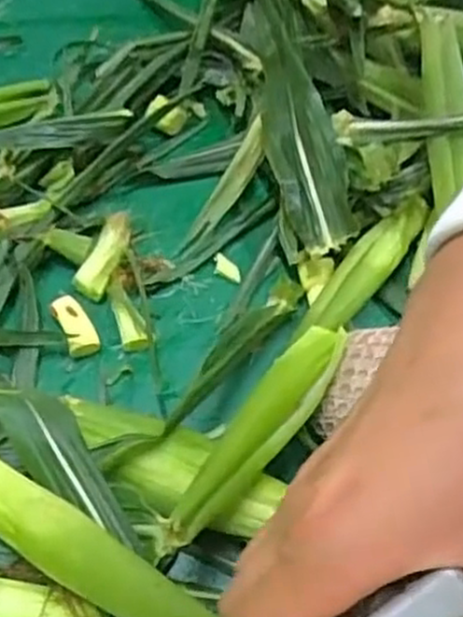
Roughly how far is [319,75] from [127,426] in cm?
34.8

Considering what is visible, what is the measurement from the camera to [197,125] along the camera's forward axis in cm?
67.0

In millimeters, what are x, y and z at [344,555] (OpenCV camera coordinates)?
(30, 66, 196)

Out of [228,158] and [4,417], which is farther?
[228,158]

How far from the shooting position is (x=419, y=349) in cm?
21.4

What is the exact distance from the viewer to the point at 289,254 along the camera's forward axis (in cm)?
56.5

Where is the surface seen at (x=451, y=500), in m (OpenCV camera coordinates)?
(0.055, 0.049, 0.190)

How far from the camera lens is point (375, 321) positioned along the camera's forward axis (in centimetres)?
55.8

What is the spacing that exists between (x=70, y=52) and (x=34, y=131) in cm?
12.9

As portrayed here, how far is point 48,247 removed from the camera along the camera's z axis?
1.862 ft

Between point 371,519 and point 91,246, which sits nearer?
point 371,519

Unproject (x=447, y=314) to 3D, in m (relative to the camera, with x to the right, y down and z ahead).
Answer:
(0.058, 0.003, 0.212)

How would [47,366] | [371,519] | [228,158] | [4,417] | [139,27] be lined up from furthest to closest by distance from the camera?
[139,27], [228,158], [47,366], [4,417], [371,519]

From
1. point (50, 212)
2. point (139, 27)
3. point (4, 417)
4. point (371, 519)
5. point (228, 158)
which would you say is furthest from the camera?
point (139, 27)

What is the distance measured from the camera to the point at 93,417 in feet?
1.451

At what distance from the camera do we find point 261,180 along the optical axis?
62.3 centimetres

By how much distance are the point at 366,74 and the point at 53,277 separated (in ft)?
0.954

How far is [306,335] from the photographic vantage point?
492 mm

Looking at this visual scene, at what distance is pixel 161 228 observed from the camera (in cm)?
60.1

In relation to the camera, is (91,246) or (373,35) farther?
(373,35)

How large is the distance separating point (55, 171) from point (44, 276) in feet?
0.270

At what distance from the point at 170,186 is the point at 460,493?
47.2cm
